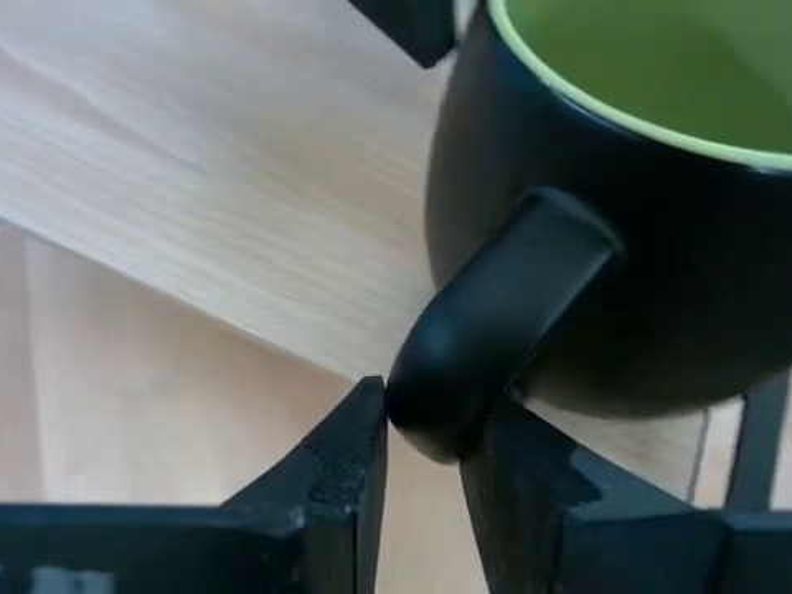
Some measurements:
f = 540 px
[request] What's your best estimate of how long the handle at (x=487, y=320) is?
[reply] 5.0 cm
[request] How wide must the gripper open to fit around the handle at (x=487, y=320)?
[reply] 1.8 cm
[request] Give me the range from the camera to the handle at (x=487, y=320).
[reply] 8.8 cm
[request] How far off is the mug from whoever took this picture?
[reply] 8.5 cm
